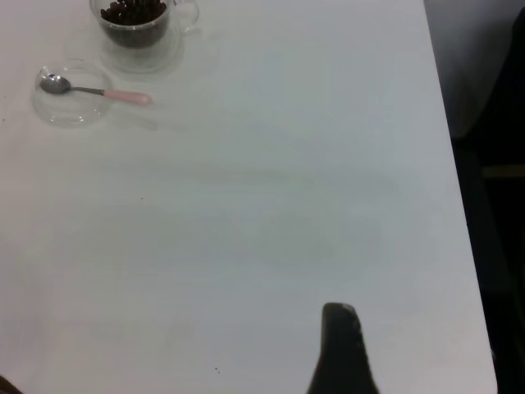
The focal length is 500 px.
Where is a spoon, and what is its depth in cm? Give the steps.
Pixel: (53, 84)
Edges: (41, 81), (147, 104)
Apparent size = √((147 - 41)² + (104 - 81)²) = 108 px
Actual size ≈ 11.9 cm
Distance from the camera = focal length · actual size / apparent size = 500 · 11.9 / 108 = 55.1 cm
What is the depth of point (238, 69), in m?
0.590
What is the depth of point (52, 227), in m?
0.482
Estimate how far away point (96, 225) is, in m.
0.486
